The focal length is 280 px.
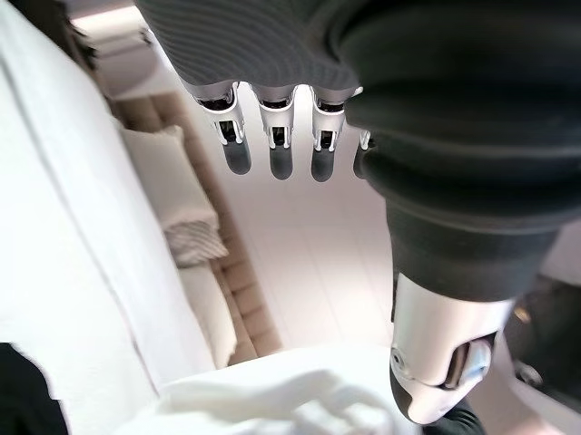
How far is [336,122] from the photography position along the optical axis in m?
0.17

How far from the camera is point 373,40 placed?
1.75 inches

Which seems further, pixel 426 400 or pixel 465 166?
pixel 426 400

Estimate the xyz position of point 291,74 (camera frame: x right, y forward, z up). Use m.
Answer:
(-0.001, 0.077, 0.043)

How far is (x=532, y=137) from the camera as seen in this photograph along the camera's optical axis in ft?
0.14

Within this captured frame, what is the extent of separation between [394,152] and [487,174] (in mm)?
17

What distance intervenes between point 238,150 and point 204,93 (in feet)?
0.22

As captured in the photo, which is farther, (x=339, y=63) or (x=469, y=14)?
(x=339, y=63)

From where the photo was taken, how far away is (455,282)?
0.200 ft

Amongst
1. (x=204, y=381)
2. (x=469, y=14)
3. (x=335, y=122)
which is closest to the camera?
(x=469, y=14)

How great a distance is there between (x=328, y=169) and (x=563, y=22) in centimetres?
16.4

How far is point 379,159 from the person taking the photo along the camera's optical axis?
6.3 centimetres

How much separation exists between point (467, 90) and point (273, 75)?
53 millimetres

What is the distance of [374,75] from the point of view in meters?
0.05

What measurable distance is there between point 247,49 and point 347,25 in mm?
32

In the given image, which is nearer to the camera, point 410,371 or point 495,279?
point 495,279

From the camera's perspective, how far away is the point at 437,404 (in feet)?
0.27

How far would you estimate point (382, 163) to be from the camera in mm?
62

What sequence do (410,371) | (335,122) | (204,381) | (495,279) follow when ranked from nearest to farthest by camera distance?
1. (495,279)
2. (410,371)
3. (204,381)
4. (335,122)

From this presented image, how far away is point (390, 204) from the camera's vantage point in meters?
0.07

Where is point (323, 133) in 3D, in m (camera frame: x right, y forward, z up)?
(0.017, 0.177, 0.063)

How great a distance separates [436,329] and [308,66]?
0.238 feet

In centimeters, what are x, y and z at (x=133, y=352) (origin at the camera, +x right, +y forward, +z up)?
(-46.7, 81.5, -34.3)
